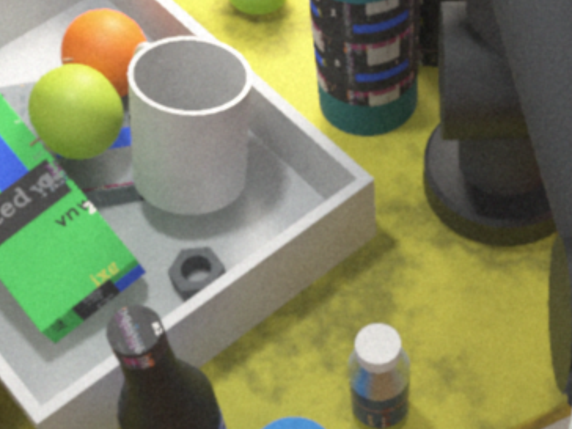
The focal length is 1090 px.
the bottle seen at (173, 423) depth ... 63.3 cm.
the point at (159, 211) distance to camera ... 91.5 cm.
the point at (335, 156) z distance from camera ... 84.0 cm.
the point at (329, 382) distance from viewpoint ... 81.2 cm.
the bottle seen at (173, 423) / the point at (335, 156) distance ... 28.5 cm.
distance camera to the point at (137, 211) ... 91.7 cm.
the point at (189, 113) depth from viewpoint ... 79.7 cm.
